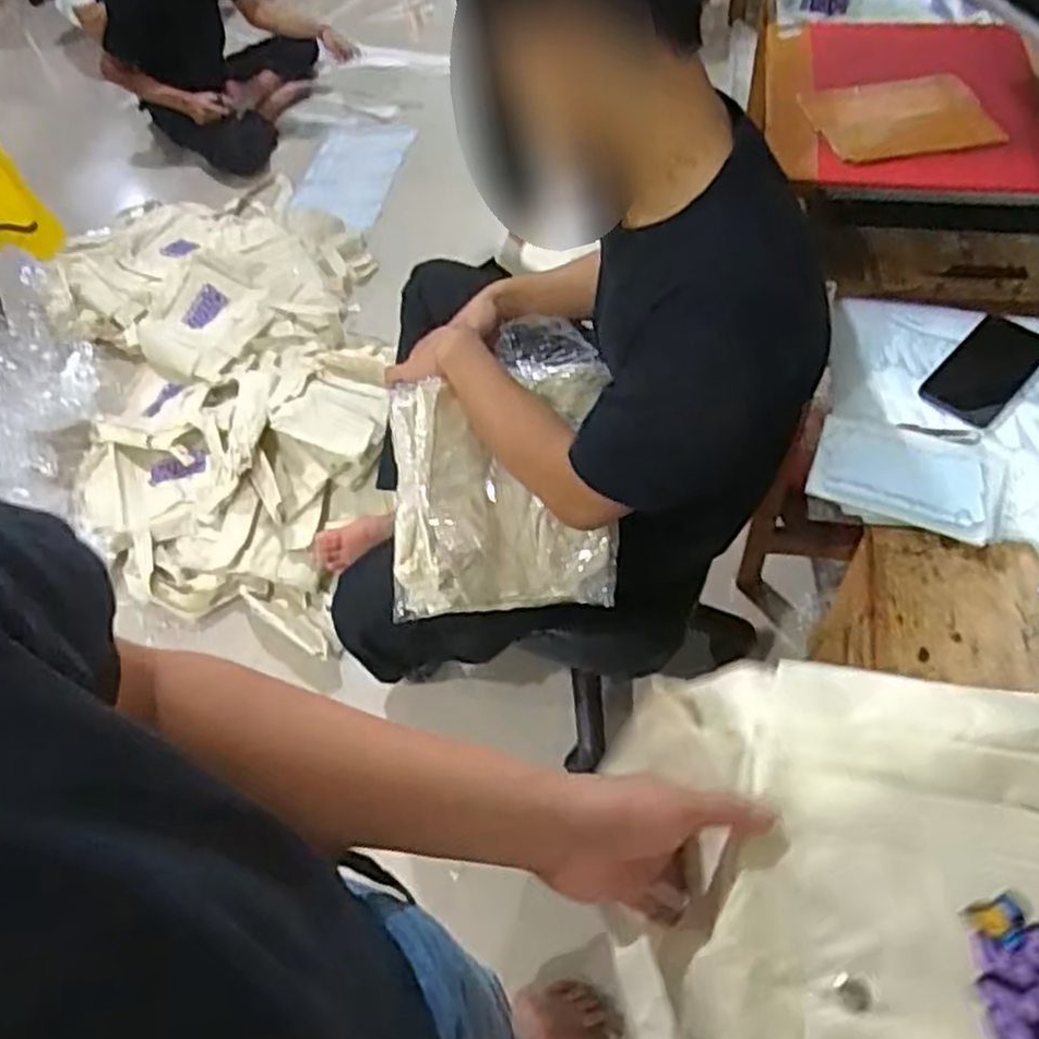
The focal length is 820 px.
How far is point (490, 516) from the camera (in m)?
0.938
